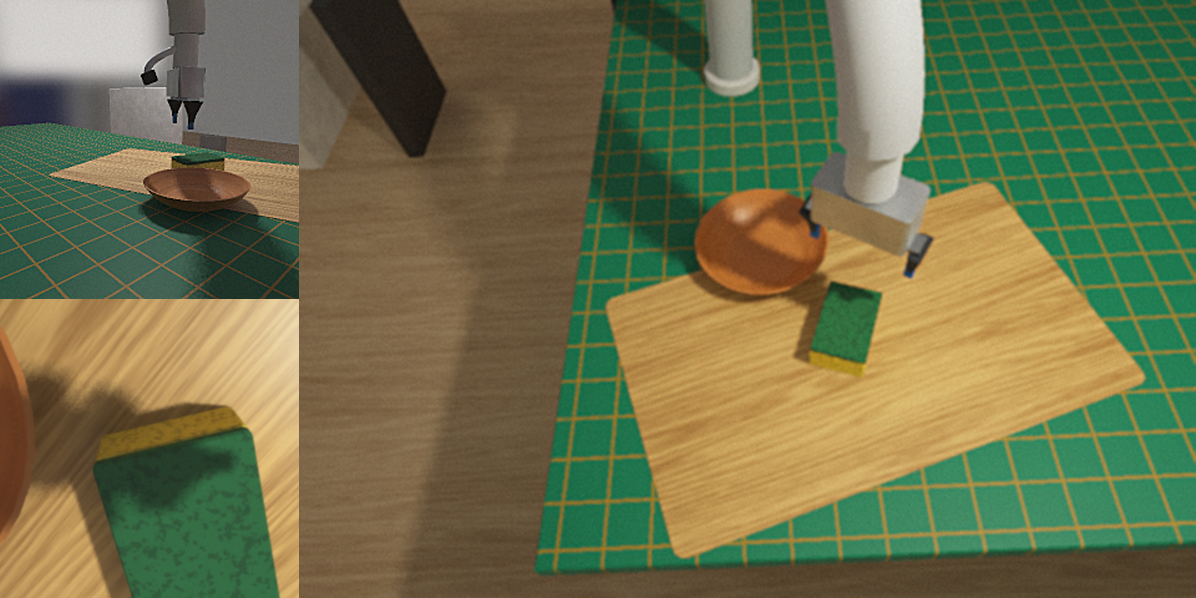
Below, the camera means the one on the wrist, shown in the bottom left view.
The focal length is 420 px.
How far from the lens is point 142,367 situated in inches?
7.59

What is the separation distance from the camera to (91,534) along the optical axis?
0.223 meters

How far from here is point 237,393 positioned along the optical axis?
198 mm

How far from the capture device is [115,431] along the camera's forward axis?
20.3 cm

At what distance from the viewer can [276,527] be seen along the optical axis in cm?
22.3

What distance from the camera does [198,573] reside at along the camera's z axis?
18.5 centimetres

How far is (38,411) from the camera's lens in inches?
7.84

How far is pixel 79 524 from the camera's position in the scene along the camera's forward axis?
221mm
